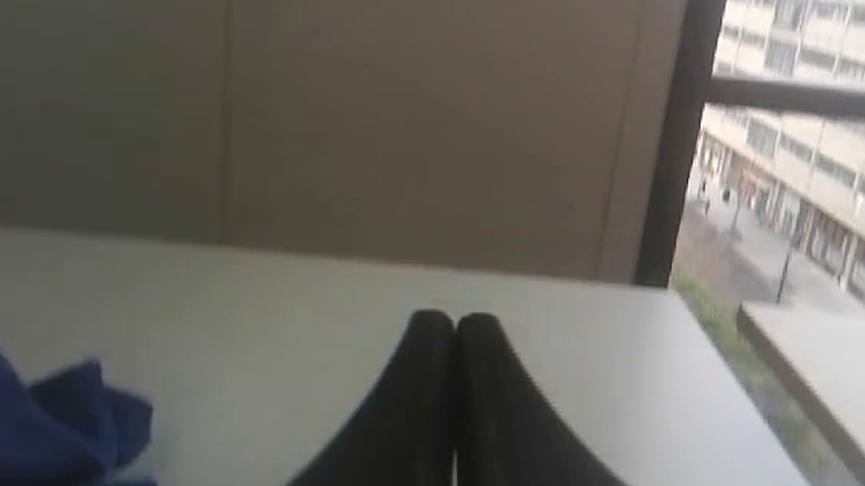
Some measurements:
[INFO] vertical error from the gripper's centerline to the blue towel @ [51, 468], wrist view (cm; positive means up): -18.7
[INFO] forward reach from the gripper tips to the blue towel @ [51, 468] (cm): 18.9
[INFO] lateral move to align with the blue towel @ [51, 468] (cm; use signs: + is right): -18.8
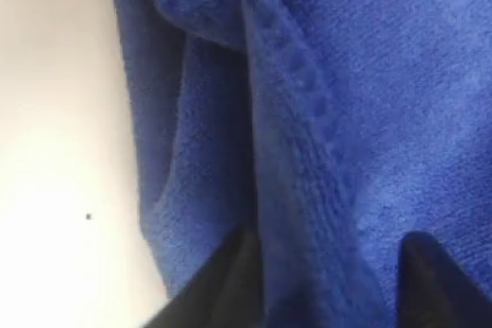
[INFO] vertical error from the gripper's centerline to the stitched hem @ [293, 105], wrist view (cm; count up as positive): +3.7
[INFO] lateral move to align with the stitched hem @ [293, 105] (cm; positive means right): -0.6
